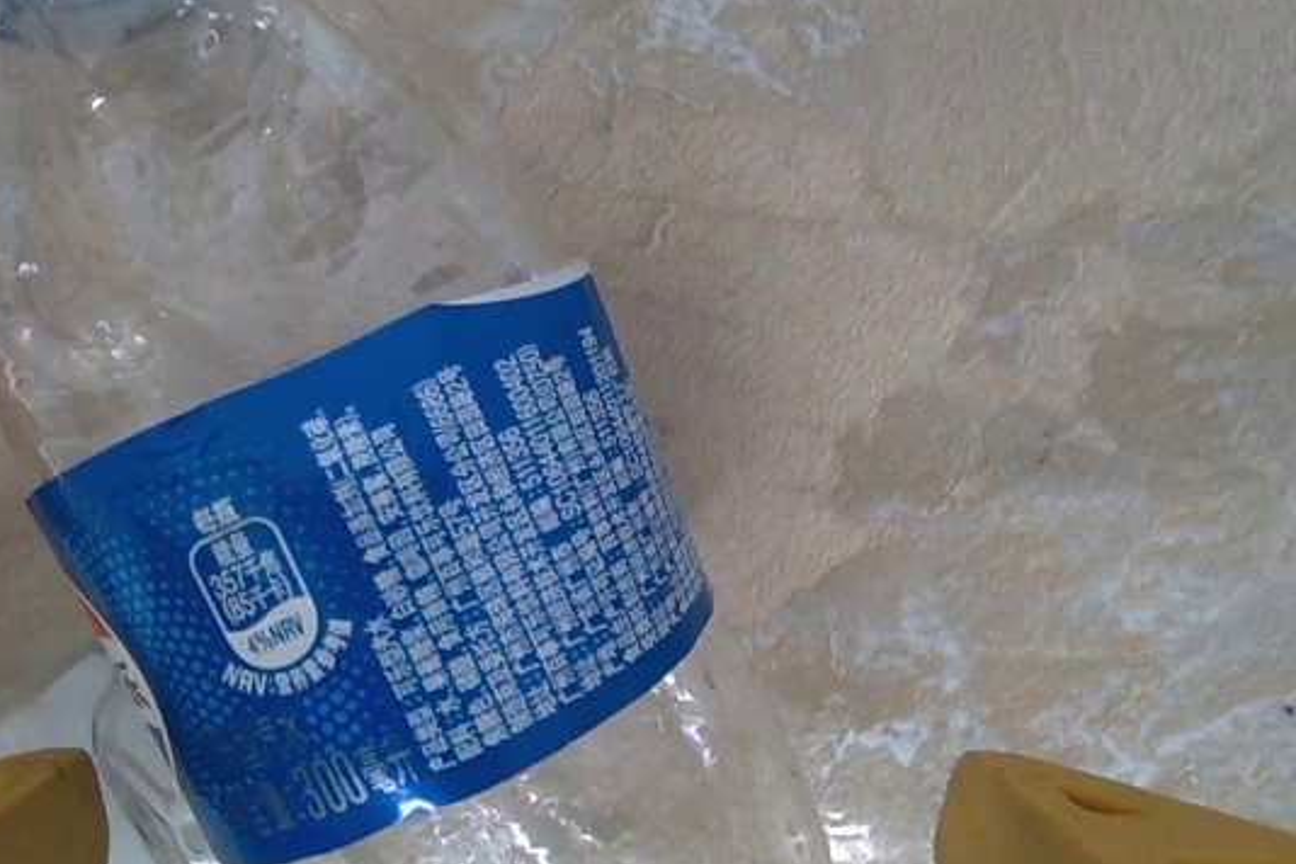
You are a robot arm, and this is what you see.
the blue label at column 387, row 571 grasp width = 0.054m
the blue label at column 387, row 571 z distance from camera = 0.083m
